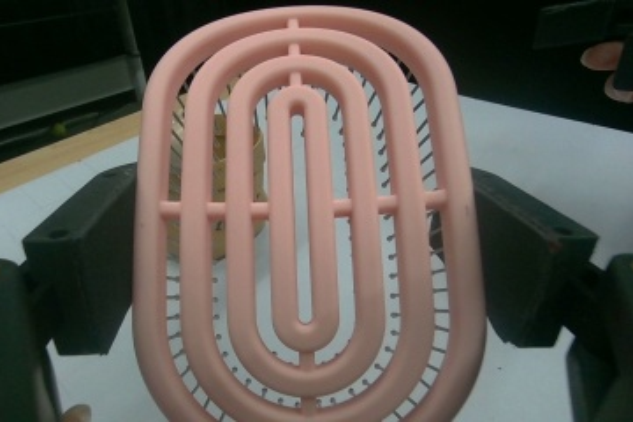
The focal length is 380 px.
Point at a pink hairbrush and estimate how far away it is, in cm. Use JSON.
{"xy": [317, 329], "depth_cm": 7.4}
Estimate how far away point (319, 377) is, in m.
0.073
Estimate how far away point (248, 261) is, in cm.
7.6
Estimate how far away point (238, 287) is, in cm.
7.5
